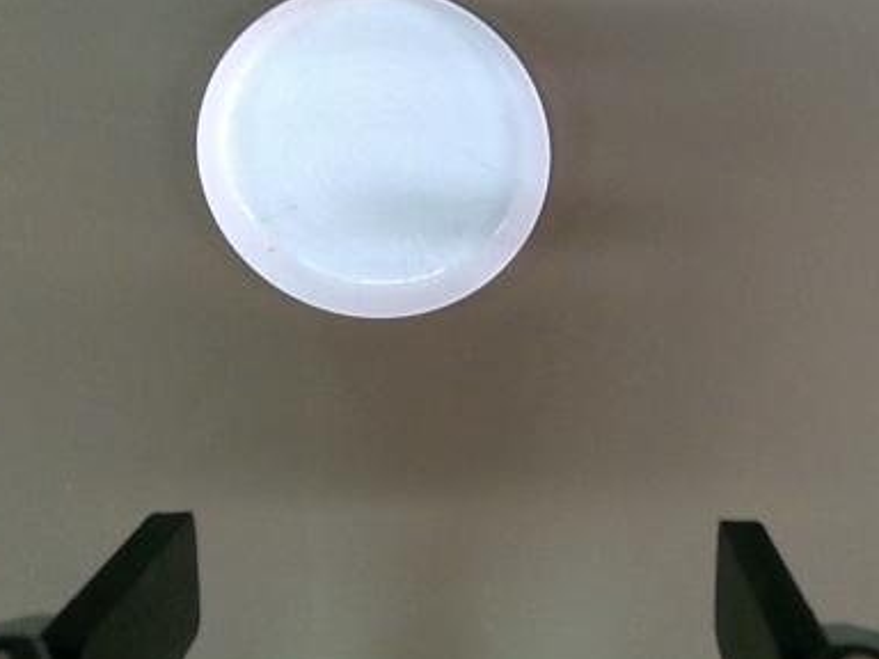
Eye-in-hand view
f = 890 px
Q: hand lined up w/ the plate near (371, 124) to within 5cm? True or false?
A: false
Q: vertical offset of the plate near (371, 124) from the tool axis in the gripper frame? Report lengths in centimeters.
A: The gripper should go 7.4cm up.
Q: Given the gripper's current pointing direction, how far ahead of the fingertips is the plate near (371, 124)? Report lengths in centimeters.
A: I'd say 32.5cm.
